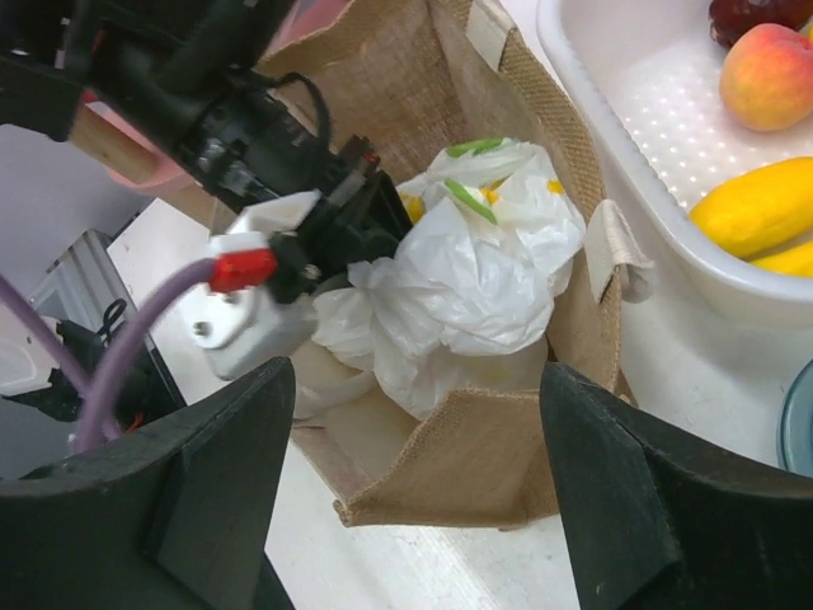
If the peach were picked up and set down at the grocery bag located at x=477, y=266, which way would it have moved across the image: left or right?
left
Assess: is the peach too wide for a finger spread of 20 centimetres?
no
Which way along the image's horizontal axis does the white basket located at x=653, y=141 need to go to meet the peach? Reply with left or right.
right
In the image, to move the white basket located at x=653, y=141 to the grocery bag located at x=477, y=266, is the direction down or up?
down
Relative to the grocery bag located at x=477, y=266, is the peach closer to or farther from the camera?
farther
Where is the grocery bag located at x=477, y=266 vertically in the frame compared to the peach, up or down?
down
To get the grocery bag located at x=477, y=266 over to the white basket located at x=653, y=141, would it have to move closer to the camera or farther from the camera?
farther
